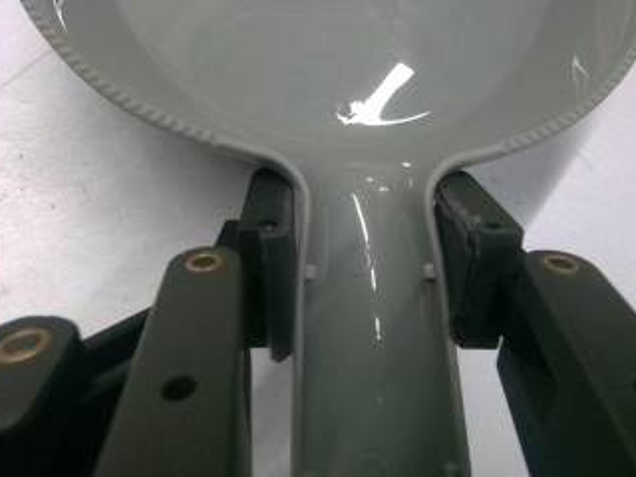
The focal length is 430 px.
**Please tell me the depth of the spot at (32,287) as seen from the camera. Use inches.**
4.6 inches.

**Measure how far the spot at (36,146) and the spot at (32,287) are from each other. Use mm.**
42 millimetres.

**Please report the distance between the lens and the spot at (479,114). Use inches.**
4.7 inches.

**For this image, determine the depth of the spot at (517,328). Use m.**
0.074 metres.

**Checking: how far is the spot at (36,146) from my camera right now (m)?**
0.129 metres.

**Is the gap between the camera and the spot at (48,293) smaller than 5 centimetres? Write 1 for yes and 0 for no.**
0

